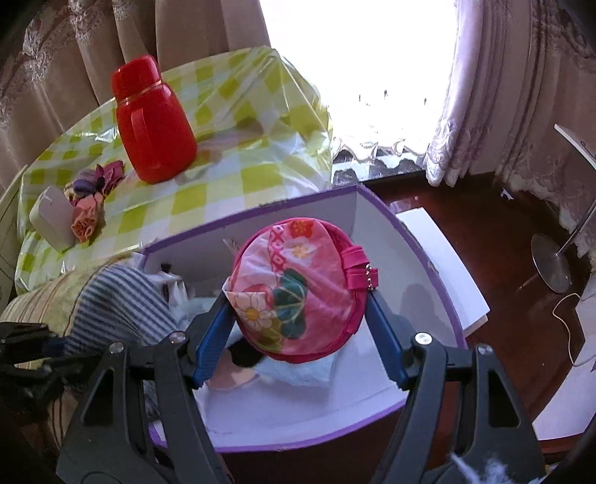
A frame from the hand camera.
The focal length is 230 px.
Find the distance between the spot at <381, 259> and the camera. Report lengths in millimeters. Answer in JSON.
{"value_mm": 294}
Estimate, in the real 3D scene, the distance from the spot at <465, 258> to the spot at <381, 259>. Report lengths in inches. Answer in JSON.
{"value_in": 36.7}
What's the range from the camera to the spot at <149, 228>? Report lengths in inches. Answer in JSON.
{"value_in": 11.1}
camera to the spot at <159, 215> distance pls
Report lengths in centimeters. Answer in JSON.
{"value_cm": 29.7}
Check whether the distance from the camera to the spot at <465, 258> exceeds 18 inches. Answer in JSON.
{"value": true}
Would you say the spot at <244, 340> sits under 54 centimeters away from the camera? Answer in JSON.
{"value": true}
